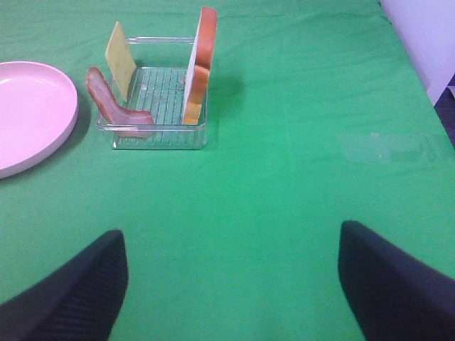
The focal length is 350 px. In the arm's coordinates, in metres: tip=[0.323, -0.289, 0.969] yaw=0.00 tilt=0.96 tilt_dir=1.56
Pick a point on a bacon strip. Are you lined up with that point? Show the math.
Bacon strip: pixel (116, 114)
Where the gripper would land if lowered straight down: below the image
Gap right in the image ≈ -0.133 m
Gap up in the image ≈ 0.269 m
Image right, in the arm's axes = (cos(yaw), sin(yaw)) = (cos(0.00), sin(0.00)) = (1.000, 0.000)
Image up, in the arm's axes = (-sin(yaw), cos(yaw)) = (0.000, 1.000)
Move = gap right × image right + gap up × image up = -0.133 × (1.000, 0.000) + 0.269 × (0.000, 1.000) = (-0.133, 0.269) m
Target = tip + move = (0.323, -0.289) + (-0.133, 0.269) = (0.190, -0.020) m
Distance to move = √((-0.133)² + 0.269²) = 0.300 m
Lined up (within 0.02 m)? 0.300 ≥ 0.02, so no
